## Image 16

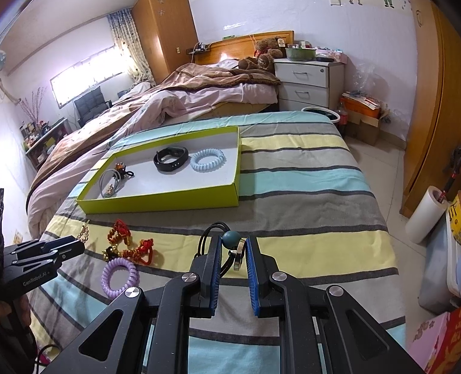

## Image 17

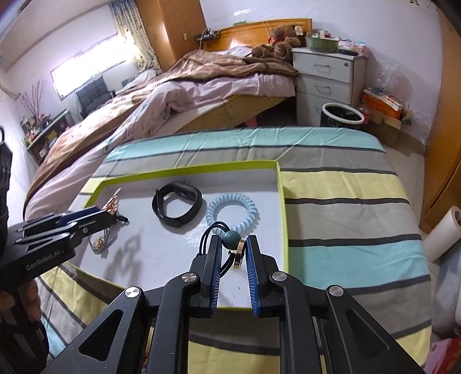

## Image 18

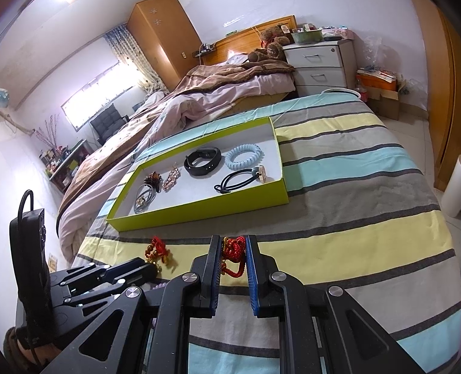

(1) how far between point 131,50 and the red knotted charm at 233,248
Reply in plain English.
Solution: The actual distance between point 131,50 and the red knotted charm at 233,248 is close to 319.0 centimetres.
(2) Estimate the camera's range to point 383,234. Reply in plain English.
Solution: The z-distance from the camera to point 383,234 is 11.3 centimetres.
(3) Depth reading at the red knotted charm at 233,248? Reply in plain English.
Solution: The estimated depth of the red knotted charm at 233,248 from the camera is 12.0 centimetres.
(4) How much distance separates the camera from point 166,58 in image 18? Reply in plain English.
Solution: The z-distance from the camera to point 166,58 in image 18 is 187.8 centimetres.
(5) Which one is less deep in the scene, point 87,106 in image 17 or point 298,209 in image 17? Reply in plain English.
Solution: Between point 87,106 in image 17 and point 298,209 in image 17, the one more in the foreground is point 298,209 in image 17.
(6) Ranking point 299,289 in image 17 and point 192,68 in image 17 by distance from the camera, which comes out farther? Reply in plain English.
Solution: Comparing point 299,289 in image 17 with point 192,68 in image 17, the object at greater depth is point 192,68 in image 17.
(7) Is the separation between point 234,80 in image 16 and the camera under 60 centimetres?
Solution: no
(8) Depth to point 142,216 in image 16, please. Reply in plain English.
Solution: The range from the camera to point 142,216 in image 16 is 22.6 centimetres.
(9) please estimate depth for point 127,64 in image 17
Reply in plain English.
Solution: Judging by eye, point 127,64 in image 17 is 198.8 centimetres from the camera.
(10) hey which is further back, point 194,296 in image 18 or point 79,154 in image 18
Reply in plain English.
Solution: Comparing point 194,296 in image 18 with point 79,154 in image 18, the object at greater depth is point 79,154 in image 18.
